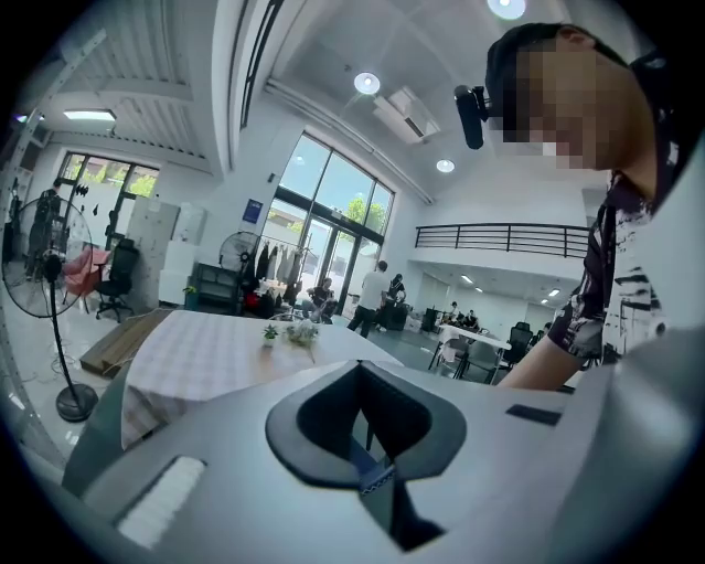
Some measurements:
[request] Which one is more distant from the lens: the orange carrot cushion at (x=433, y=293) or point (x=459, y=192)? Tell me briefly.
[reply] I can't tell, because I don't see any orange carrot cushion.
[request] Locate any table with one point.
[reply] (x=211, y=352)
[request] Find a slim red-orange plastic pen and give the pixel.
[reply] I don't see the slim red-orange plastic pen anywhere in the frame.
